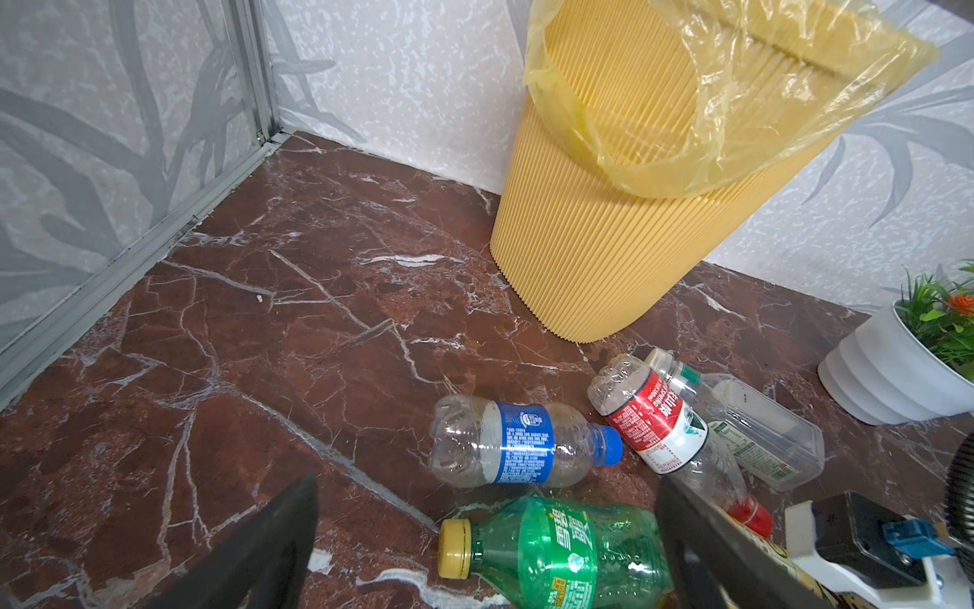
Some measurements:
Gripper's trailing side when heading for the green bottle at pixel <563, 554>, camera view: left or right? left
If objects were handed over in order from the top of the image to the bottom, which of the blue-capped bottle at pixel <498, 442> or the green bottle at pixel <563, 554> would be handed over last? the green bottle
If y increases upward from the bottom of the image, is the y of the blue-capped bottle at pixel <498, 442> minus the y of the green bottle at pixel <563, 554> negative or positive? positive
